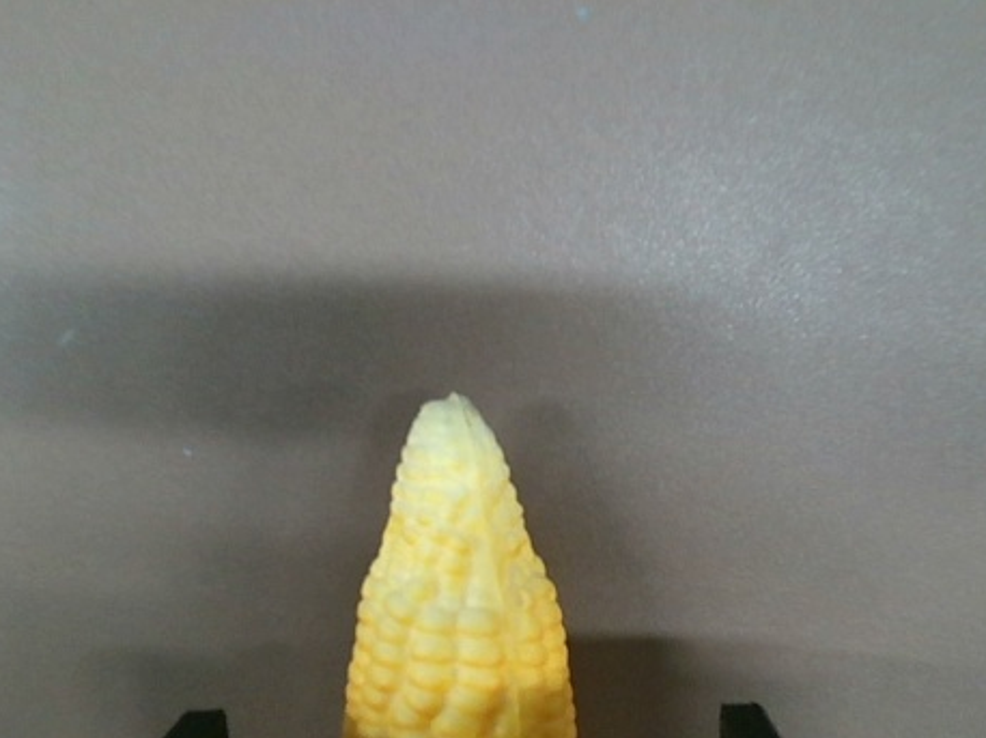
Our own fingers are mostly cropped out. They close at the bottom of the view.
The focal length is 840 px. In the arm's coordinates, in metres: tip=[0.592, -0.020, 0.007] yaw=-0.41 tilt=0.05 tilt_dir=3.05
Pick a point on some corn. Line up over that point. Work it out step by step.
Corn: at (463, 646)
Going straight down, the gripper lands at: (478, 717)
Error right in the picture ~ 0.001 m
Error up in the picture ~ 0.025 m
Picture right, in the arm's axes = (cos(yaw), sin(yaw)) = (cos(-0.41), sin(-0.41)) = (0.917, -0.399)
Picture up, in the arm's axes = (-sin(yaw), cos(yaw)) = (0.399, 0.917)
Move = error right * picture right + error up * picture up = 0.001 * (0.917, -0.399) + 0.025 * (0.399, 0.917) = (0.011, 0.023) m
Goal = tip + move = (0.592, -0.020) + (0.011, 0.023) = (0.603, 0.003) m
Distance to move = sqrt(0.011**2 + 0.023**2) = 0.025 m
Already lined up (within 0.02 m)? 0.025 >= 0.02, so no
